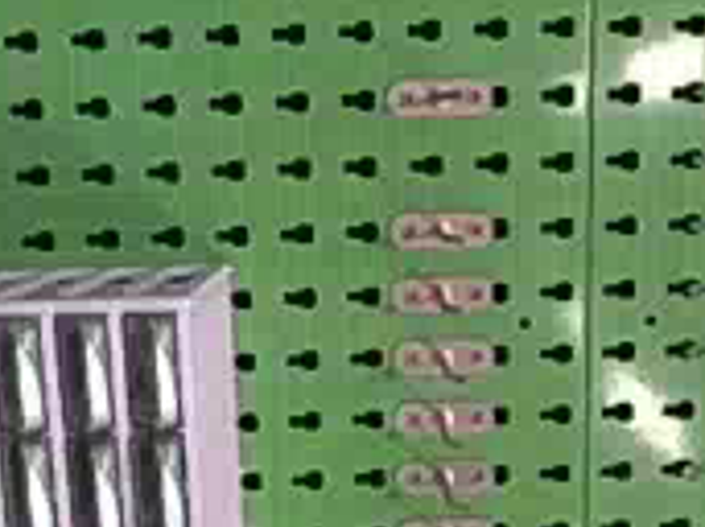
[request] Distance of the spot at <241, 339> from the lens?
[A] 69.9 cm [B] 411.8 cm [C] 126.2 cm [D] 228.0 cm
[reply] A
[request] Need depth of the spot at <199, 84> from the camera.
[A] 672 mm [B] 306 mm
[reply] A
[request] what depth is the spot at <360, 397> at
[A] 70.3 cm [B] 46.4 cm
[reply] A
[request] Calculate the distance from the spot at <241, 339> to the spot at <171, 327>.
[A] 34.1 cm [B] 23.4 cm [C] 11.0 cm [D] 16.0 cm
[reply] D
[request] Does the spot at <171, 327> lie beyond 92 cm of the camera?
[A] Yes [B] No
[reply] B
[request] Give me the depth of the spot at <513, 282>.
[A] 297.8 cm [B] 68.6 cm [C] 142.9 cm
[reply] B
